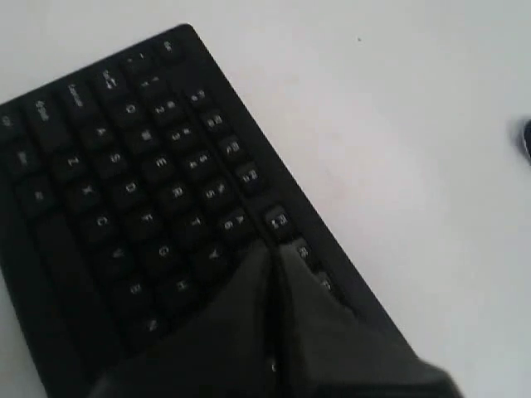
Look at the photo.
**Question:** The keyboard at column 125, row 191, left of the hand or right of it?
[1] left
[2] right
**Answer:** [1] left

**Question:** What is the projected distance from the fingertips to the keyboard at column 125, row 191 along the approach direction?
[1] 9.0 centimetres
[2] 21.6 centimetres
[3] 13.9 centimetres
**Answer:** [1] 9.0 centimetres

